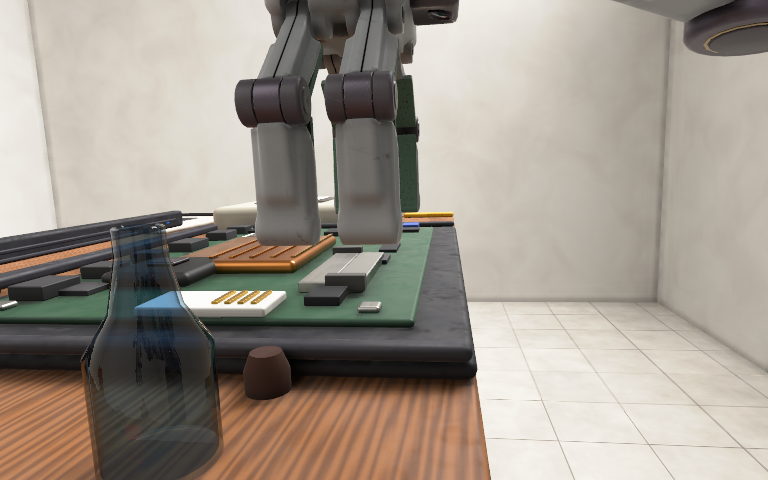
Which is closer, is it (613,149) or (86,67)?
(613,149)

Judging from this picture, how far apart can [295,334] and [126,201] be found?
144.89 inches

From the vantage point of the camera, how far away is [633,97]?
3.156 m

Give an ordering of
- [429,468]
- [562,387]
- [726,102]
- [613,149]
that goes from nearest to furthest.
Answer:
[429,468] → [562,387] → [726,102] → [613,149]

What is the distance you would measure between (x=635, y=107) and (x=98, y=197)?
3.951 m

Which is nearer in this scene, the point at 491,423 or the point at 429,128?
the point at 491,423

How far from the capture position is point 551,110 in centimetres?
323.1

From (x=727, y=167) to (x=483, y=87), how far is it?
1501mm

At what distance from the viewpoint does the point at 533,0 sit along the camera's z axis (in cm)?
314.6

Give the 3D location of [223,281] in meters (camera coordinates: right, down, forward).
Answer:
(-0.277, 0.072, 0.832)

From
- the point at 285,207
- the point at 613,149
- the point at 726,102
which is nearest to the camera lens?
the point at 285,207

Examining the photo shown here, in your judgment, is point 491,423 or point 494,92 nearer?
point 491,423

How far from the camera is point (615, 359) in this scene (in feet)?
7.824

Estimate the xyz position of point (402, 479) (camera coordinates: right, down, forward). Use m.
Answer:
(0.013, 0.168, 0.338)

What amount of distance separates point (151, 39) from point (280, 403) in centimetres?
380.3

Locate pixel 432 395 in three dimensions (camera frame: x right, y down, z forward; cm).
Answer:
(4.6, 14.9, 46.2)

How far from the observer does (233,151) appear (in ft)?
11.655

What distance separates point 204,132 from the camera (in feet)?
11.677

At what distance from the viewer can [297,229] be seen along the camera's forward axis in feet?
0.551

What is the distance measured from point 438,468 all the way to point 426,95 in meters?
3.200

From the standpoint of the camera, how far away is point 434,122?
131.47 inches

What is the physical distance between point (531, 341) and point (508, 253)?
2.880 ft

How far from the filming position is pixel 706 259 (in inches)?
105.56
